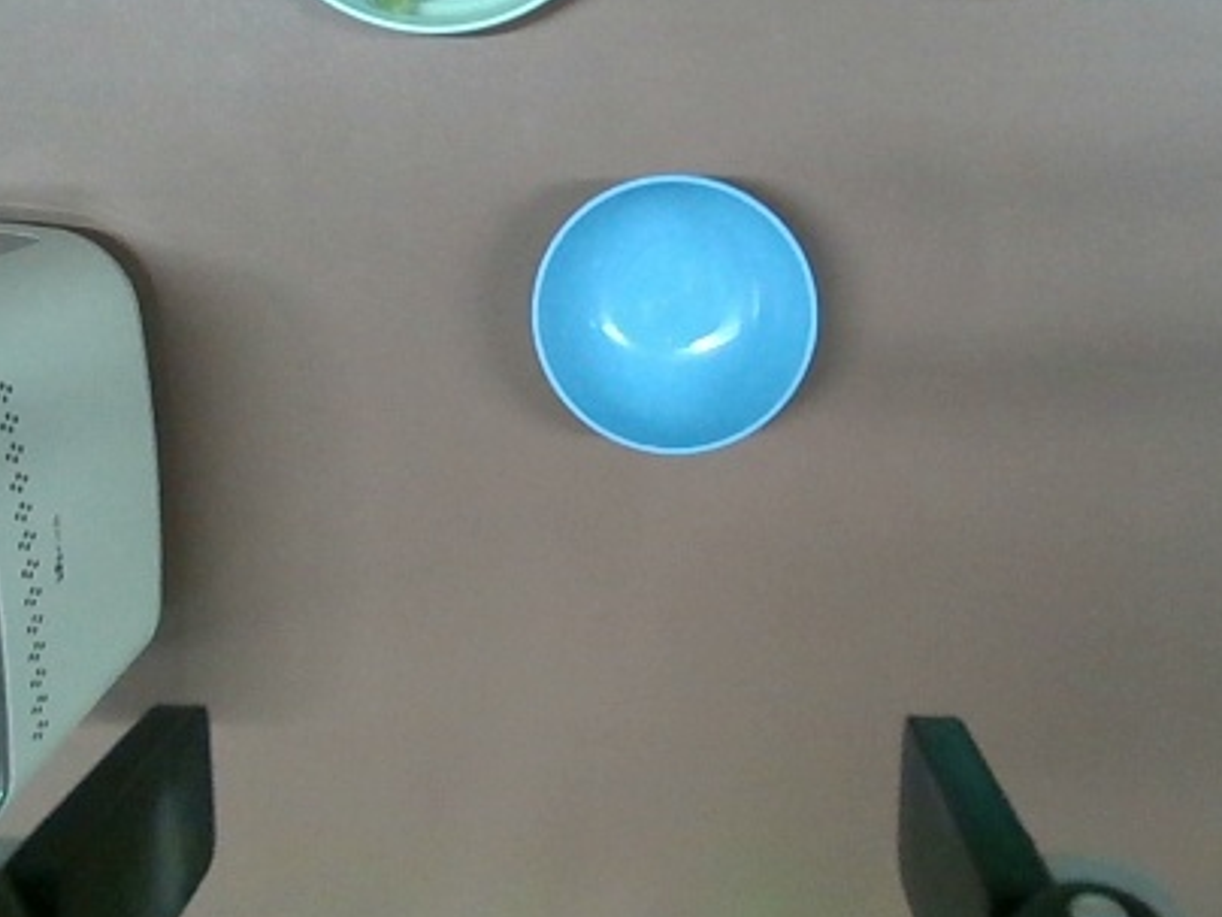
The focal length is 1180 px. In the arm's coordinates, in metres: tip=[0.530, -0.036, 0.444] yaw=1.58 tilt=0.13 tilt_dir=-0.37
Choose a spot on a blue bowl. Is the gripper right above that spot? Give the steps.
Blue bowl: pixel (673, 310)
Where the gripper would land: (654, 275)
Gap right in the image ≈ 0.009 m
Gap up in the image ≈ -0.018 m
Image right, in the arm's axes = (cos(yaw), sin(yaw)) = (cos(1.58), sin(1.58)) = (-0.009, 1.000)
Image up, in the arm's axes = (-sin(yaw), cos(yaw)) = (-1.000, -0.009)
Move = gap right × image right + gap up × image up = 0.009 × (-0.009, 1.000) + (-0.018) × (-1.000, -0.009) = (0.018, 0.009) m
Goal = tip + move = (0.530, -0.036) + (0.018, 0.009) = (0.548, -0.027) m
Length of the move = √(0.018² + 0.009²) = 0.02012 m
Lined up (within 0.02 m)? 0.02012 ≥ 0.02, so no
